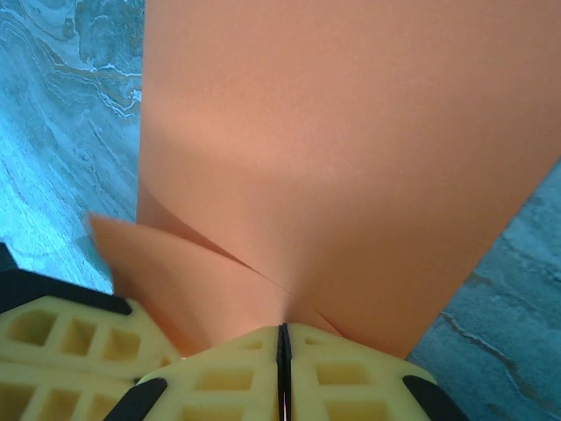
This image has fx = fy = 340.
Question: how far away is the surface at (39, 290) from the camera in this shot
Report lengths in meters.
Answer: Approximately 0.104 m.

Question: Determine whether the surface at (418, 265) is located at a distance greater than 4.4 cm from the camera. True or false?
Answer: True

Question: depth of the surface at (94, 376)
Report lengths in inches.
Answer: It's about 3.8 in away.

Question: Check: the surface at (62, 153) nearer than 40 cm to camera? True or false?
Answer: True

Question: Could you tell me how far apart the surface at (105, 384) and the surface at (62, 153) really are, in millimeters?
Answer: Just about 106 mm.

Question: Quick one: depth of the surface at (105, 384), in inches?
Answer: That's 3.8 in.

